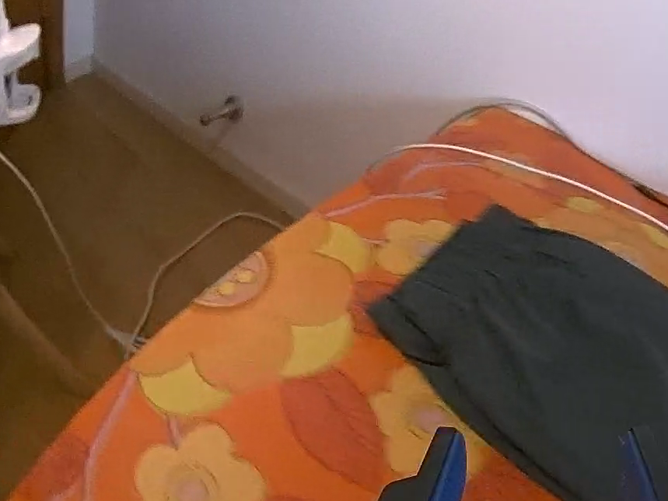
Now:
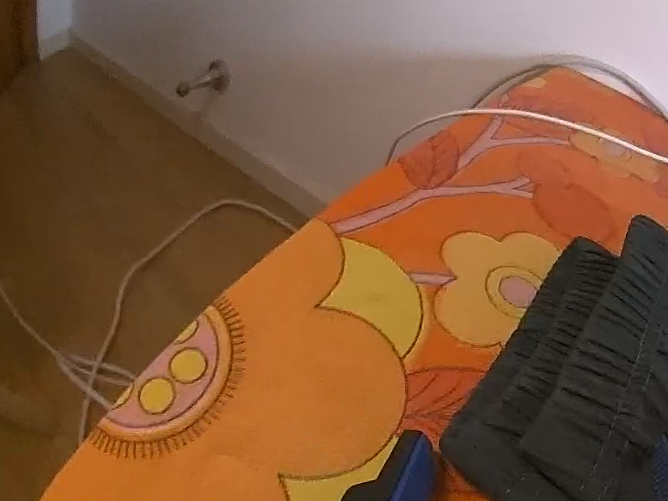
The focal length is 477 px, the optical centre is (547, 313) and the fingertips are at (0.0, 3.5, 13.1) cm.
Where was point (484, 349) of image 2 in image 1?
[396, 276]
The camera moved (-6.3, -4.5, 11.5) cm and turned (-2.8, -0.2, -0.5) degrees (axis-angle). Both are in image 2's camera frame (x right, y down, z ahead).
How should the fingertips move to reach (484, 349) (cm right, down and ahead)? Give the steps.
Match in image 1: (396, 276)
Lens distortion: small
Corrected for the turn = (396, 276) rotated by (2.8, 0.2, 0.5) degrees = (398, 251)
Shift in y = 251 - 349 = -98 px
Pixels from centre = 251 - 313 = -62 px
Depth = (focal length · move down - pixels from centre · move ahead) / shift = (477 · (-4.5) - (-62) · 11.5) / (-98) = (-2146.5 - (-713)) / (-98) = -1433.5 / (-98) = 14.6 cm
Right of the camera = (x - centre x) · depth / focal length = (484 - 547) · 14.6 / 477 = -1.9 cm
Down from the camera = (y - centre y) · depth / focal length = (349 - 313) · 14.6 / 477 = 1.1 cm
From the fingertips = (right, down, depth) - fingertips = (-1.9, 1.1, 14.6) - (0.0, 3.5, 13.1) = (-1.9, -2.4, 1.5) cm
Would the fingertips close on that exact spot? no
